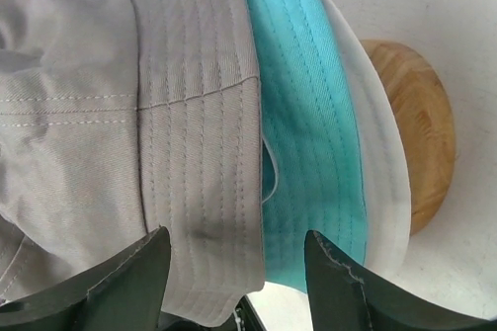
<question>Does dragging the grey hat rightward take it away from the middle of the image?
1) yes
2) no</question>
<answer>2)</answer>
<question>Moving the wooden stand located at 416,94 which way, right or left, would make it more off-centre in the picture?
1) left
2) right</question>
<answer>2)</answer>
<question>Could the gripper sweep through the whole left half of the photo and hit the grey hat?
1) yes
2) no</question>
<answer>1)</answer>
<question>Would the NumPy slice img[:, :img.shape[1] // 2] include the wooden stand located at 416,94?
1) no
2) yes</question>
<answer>1)</answer>
